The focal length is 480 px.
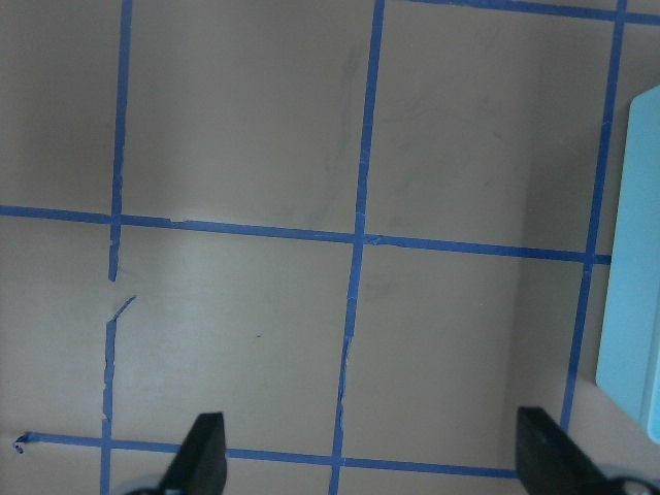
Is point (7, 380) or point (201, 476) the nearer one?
point (201, 476)

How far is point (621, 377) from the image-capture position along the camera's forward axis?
459 millimetres

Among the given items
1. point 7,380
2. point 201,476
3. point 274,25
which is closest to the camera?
point 201,476

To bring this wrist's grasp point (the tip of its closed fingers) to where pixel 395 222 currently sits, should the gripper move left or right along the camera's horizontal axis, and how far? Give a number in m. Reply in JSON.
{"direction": "right", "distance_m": 0.050}

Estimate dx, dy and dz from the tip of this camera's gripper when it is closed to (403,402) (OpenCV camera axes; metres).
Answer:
(0.061, 0.109, 0.349)

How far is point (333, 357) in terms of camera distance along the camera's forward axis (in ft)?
1.648

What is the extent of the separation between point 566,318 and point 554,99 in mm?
226

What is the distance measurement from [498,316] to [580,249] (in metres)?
0.109

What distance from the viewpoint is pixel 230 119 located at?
1.559ft

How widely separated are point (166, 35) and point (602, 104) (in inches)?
17.31

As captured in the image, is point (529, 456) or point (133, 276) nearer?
point (529, 456)

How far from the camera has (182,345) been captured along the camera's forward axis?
19.63 inches

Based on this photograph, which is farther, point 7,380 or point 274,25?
point 7,380

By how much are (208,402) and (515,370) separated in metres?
0.327

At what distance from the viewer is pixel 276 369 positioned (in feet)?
1.650

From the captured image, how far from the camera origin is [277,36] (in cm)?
46.8

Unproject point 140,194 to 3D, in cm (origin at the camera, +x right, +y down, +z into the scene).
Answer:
(-19.8, -5.0, 48.1)

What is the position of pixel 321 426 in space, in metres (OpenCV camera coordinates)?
(-0.016, 0.195, 0.510)

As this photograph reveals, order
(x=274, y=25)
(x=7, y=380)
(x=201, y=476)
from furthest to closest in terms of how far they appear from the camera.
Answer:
1. (x=7, y=380)
2. (x=274, y=25)
3. (x=201, y=476)

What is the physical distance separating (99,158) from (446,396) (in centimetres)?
43.4

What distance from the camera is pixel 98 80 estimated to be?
46.9 cm

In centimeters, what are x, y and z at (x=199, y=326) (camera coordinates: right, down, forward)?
(-14.3, 8.6, 49.7)

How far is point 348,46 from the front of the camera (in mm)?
470

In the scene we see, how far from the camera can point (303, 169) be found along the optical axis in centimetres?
48.1

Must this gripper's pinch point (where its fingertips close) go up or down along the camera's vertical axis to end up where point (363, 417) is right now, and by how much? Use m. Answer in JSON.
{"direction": "down", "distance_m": 0.125}

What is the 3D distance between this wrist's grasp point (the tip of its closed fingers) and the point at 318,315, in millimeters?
339

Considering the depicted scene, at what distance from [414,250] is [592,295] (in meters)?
0.195
